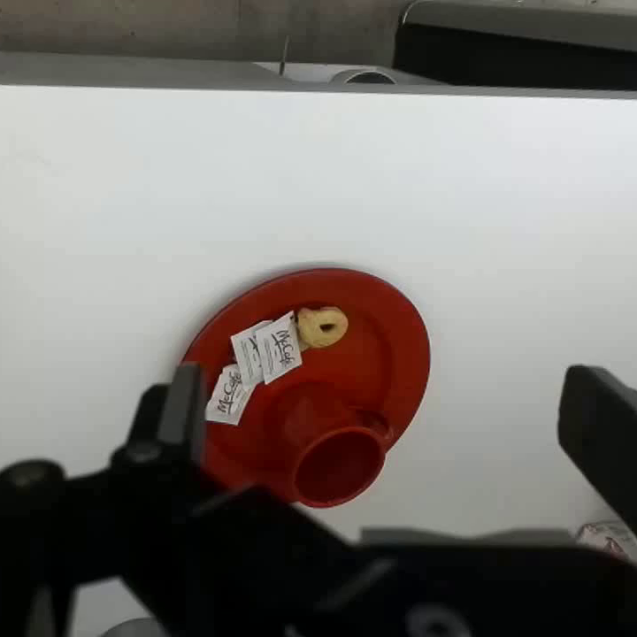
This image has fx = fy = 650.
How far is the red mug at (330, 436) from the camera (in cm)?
59.2
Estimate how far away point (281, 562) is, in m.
0.085
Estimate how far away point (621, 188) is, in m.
0.616
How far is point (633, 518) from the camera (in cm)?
13.4
